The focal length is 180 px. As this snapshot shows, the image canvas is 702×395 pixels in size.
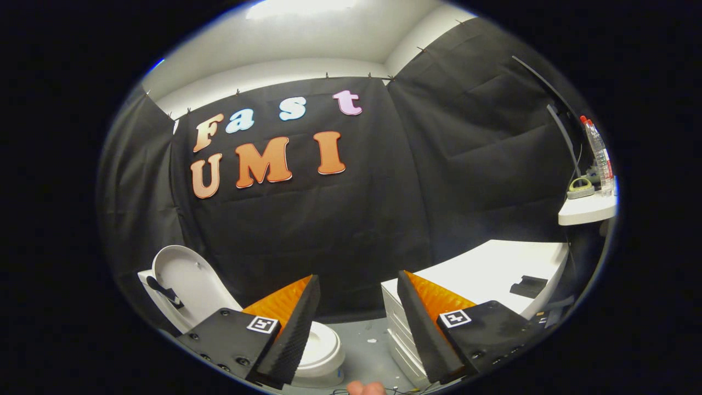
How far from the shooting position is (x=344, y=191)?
1.17 m

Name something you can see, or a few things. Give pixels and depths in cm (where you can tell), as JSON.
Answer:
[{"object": "black cloth wall", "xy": [356, 219], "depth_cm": 117.8}, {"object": "small white shelf", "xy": [587, 210]}, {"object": "clear bottle", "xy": [598, 156]}, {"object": "grey floor", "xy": [367, 351]}, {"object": "white tank", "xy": [151, 288]}, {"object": "white cabinet", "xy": [493, 268]}]

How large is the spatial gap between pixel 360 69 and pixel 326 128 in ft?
3.08

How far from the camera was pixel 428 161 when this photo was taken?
1202 millimetres

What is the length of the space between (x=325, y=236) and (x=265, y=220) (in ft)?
1.45

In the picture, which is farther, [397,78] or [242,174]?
[397,78]

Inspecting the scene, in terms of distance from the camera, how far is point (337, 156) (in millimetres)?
1169

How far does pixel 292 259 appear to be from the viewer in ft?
3.65

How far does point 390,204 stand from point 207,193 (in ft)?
4.64

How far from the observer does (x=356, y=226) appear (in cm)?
117.7

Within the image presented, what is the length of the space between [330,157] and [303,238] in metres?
0.66

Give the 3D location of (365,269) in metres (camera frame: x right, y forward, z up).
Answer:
(0.067, 1.174, -0.562)

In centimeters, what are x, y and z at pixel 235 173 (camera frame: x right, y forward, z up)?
(-87.9, 105.5, 22.4)

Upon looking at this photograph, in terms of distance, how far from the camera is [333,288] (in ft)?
3.74

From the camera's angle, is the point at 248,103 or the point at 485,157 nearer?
the point at 485,157

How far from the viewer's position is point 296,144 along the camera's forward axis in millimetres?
1128

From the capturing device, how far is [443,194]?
45.73 inches

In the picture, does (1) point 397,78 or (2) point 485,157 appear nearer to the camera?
(2) point 485,157
